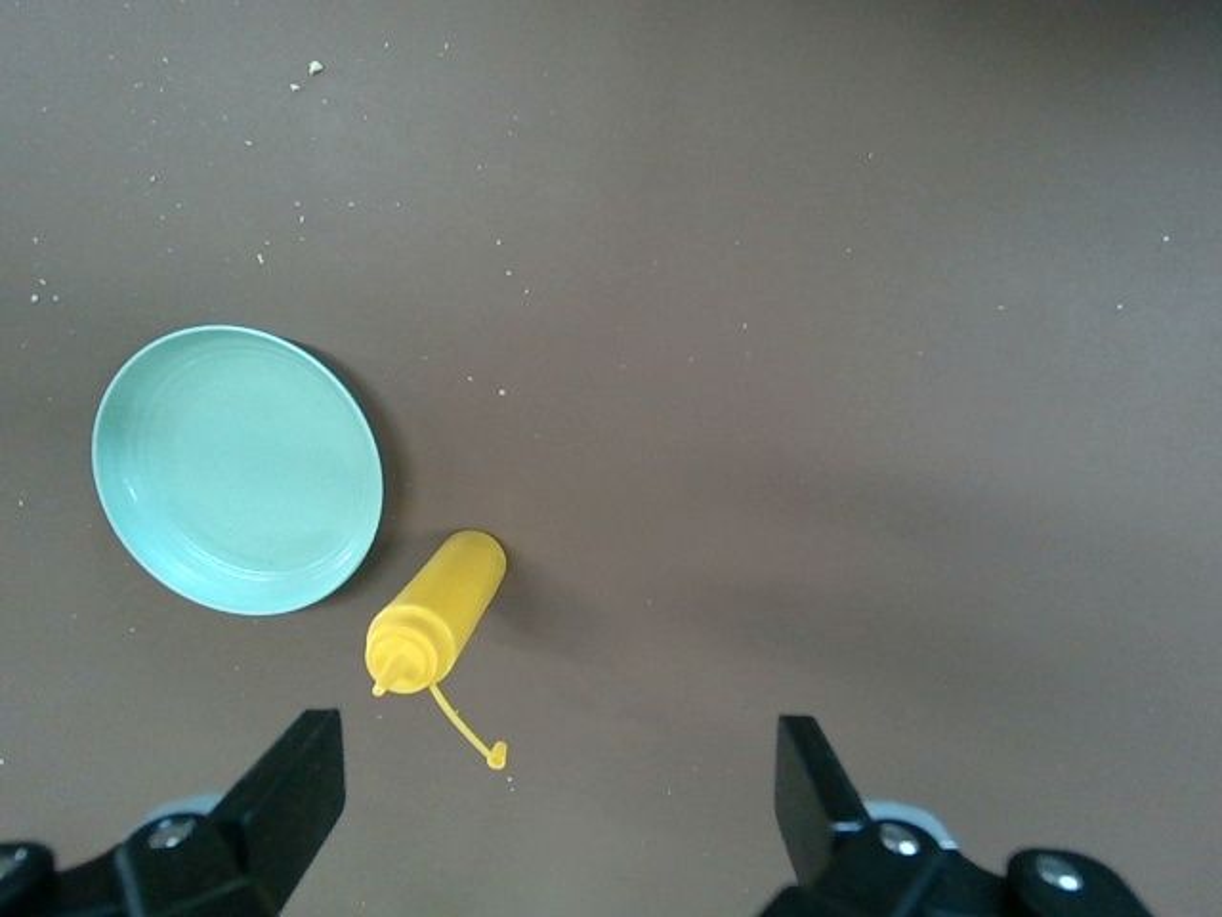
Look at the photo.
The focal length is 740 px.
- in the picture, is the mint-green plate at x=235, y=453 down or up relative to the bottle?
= up
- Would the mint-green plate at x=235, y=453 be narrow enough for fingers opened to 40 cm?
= yep
